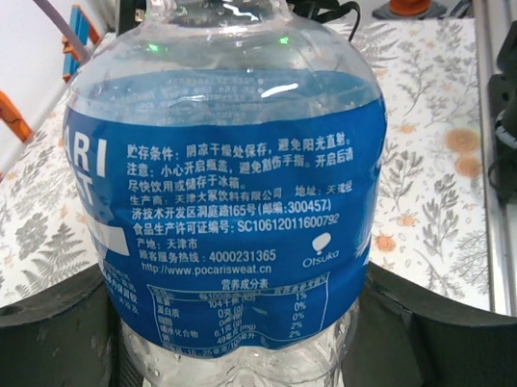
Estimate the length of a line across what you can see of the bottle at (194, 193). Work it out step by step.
True size ~ 5.0 cm
Edge pixels: (80, 193), (375, 193)
Size in pixels = 375 - 80 = 295 px
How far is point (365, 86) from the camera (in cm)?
6.2
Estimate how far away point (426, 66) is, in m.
0.550
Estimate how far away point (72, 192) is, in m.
0.574
